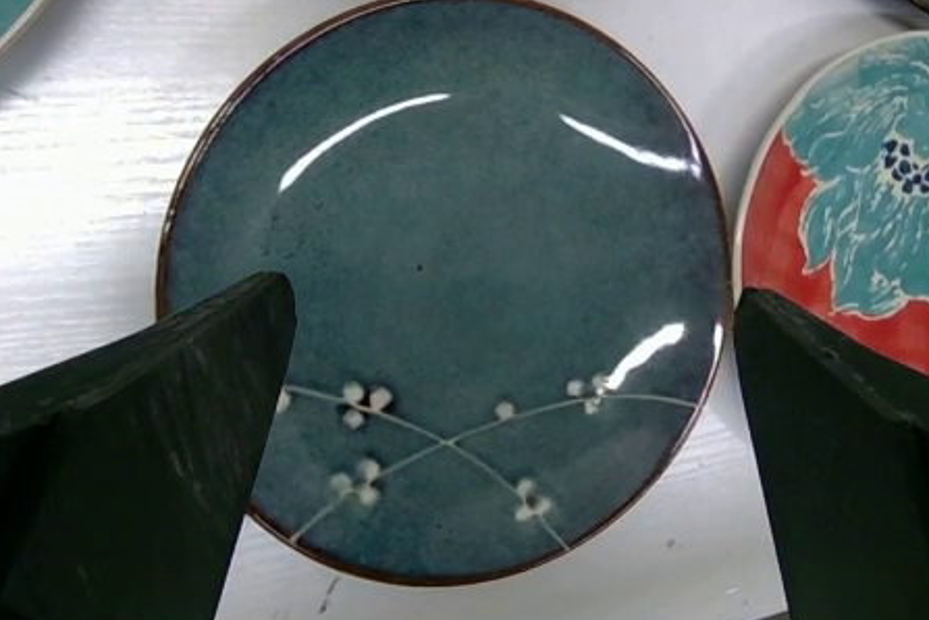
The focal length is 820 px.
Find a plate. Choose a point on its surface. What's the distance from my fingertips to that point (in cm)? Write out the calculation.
Where the fingertips would meet: pixel (509, 296), depth ≈ 14.9 cm
Plate: pixel (481, 196), depth ≈ 31.1 cm
Forward = object depth − fingertip depth = 31.1 − 14.9 = 16.2 cm
Right of the fingertips ≈ -1.7 cm
Down from the fingertips ≈ -2.0 cm
Total distance = √(forward² + right² + down²) = √(16.2² + (-1.7)² + (-2.0)²) = 16.4 cm
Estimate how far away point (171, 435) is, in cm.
10.3
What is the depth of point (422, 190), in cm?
30.3
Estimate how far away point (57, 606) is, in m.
0.080
